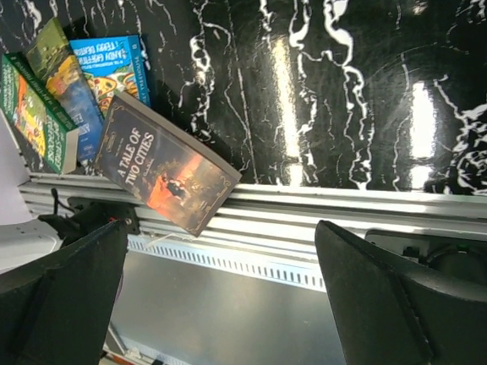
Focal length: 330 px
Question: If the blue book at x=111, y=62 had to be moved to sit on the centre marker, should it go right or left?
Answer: right

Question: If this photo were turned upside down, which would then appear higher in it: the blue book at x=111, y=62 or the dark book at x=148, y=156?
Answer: the dark book

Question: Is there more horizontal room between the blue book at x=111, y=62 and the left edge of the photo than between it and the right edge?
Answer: no

